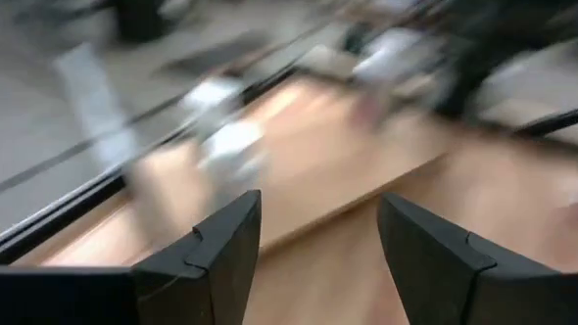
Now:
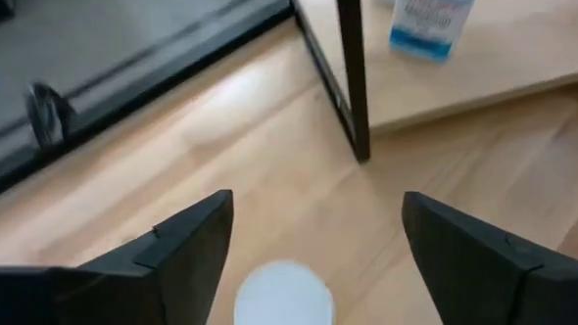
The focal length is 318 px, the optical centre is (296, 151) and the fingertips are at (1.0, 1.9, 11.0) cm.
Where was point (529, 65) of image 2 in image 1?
[318, 201]
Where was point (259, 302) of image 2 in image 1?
out of view
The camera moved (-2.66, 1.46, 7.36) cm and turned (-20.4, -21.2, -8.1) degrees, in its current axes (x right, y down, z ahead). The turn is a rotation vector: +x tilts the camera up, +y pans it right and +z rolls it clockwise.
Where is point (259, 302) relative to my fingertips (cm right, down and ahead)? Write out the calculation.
Match in image 1: out of view, so can't triangulate
Estimated depth ≈ 14.8 cm
Right of the camera = (x − centre x) × depth ÷ focal length = (259 − 296) × 14.8 ÷ 318 = -1.7 cm
Down from the camera = (y − centre y) × depth ÷ focal length = (302 − 151) × 14.8 ÷ 318 = 7.0 cm
From the fingertips = (right, down, depth) − fingertips = (-1.7, 7.0, 14.8) − (1.0, 1.9, 11.0) = (-2.7, 5.1, 3.8) cm
If I closed now, would that point be between the fingertips? no
